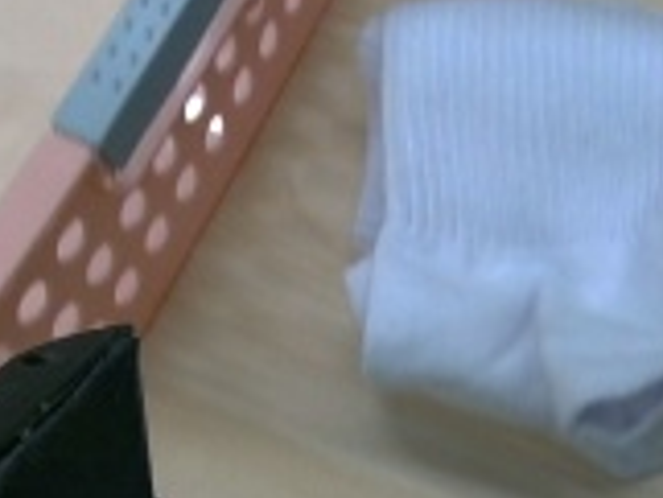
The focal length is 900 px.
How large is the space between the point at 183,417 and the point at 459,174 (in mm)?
97

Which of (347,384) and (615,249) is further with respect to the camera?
(347,384)

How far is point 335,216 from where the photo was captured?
0.247 m

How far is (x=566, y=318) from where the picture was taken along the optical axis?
6.94 inches

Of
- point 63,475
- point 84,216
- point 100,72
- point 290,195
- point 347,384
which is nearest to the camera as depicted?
point 63,475

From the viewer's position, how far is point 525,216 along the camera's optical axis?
0.188m

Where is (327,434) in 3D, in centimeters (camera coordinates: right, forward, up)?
(-0.1, 22.5, -4.7)

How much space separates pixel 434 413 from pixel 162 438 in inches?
2.75

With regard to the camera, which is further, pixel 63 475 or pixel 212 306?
pixel 212 306

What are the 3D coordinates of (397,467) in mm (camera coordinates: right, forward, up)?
(17, 219, -54)

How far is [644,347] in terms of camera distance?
0.170 m

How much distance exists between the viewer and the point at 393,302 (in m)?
0.186

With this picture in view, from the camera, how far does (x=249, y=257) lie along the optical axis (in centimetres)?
24.8

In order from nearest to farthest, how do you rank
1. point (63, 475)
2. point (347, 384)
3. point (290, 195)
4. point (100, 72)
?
point (63, 475), point (100, 72), point (347, 384), point (290, 195)

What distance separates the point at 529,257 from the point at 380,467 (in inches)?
2.73

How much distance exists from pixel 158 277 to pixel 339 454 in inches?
2.57

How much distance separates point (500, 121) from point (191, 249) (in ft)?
0.315

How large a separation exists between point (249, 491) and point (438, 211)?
3.43 inches

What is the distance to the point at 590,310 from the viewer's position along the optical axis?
0.576 feet

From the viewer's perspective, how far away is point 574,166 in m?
0.188

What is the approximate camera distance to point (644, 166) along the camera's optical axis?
18.5cm

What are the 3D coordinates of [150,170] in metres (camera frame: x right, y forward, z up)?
(-0.041, 0.215, 0.018)

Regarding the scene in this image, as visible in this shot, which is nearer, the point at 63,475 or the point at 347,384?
the point at 63,475
